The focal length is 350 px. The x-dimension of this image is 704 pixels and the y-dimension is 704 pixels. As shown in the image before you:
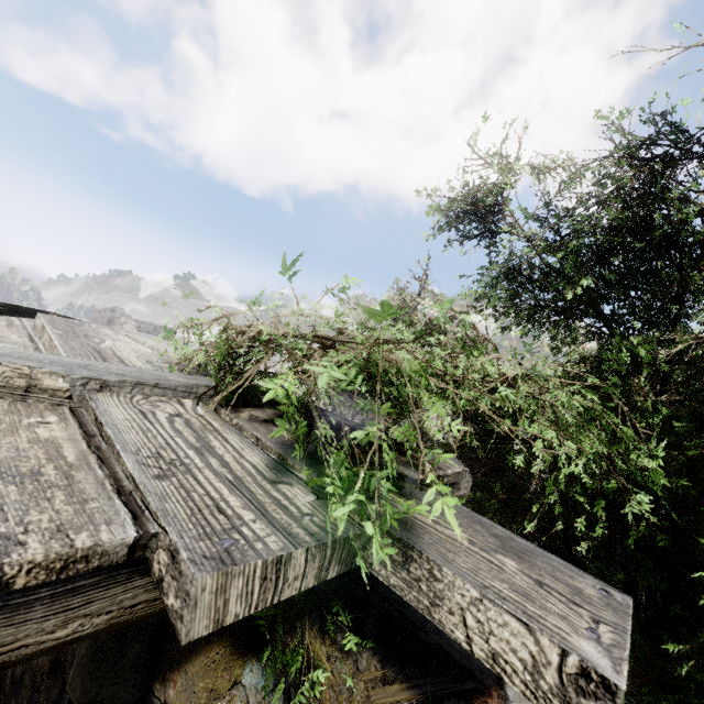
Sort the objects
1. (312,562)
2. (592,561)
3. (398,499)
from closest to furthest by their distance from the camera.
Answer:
(312,562) < (398,499) < (592,561)

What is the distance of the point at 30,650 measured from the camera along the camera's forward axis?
76 centimetres

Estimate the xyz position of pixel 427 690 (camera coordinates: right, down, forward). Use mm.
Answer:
(322, 1445, 1504)

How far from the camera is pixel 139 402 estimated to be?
166 centimetres

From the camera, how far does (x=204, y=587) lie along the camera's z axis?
736 millimetres

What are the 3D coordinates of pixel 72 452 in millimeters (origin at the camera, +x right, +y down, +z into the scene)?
(-912, 328, 1146)

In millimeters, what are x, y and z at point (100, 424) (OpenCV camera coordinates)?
(-948, 272, 1327)

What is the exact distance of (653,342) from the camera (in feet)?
13.6

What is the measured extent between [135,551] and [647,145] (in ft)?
17.6

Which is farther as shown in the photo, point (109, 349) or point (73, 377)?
point (109, 349)

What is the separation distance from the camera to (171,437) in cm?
137

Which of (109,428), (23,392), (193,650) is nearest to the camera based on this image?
(109,428)

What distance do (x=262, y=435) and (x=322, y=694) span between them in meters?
1.34

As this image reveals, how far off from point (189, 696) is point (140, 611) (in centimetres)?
151

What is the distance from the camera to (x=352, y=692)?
171cm

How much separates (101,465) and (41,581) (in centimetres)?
45

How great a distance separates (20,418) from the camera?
1.32m

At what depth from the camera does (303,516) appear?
1088 mm

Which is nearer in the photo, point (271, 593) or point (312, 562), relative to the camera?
point (271, 593)

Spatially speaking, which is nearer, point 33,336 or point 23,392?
point 23,392

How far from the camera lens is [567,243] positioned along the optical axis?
4.29 meters

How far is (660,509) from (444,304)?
180 inches

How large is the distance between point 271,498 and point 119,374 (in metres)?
1.23
